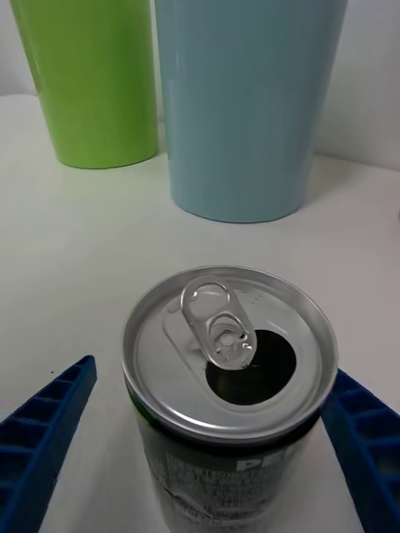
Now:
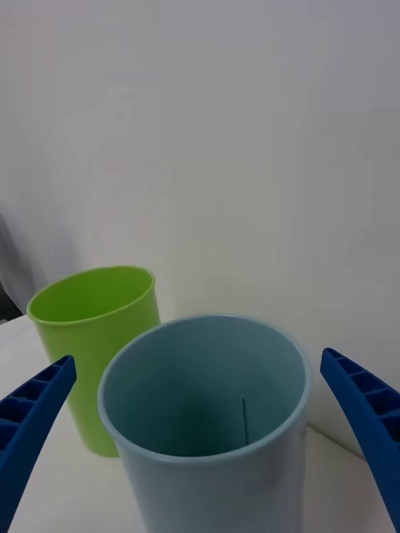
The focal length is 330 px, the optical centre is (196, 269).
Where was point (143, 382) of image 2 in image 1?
out of view
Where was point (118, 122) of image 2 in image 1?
out of view
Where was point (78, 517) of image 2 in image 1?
[80, 196]
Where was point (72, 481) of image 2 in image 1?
[62, 183]
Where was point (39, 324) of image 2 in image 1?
out of view
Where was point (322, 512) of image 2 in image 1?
[310, 177]
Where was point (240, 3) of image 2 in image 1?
out of view
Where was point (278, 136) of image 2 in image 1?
out of view
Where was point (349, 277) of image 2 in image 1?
out of view
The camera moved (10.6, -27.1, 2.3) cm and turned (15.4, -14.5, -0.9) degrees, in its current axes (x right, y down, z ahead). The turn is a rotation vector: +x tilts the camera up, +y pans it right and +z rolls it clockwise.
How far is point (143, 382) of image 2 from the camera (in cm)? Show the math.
Same point in image 1: out of view, so can't triangulate
Estimated depth ~ 31.2 cm
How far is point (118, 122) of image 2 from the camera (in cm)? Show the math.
Same point in image 1: out of view, so can't triangulate
Estimated depth ~ 55.2 cm
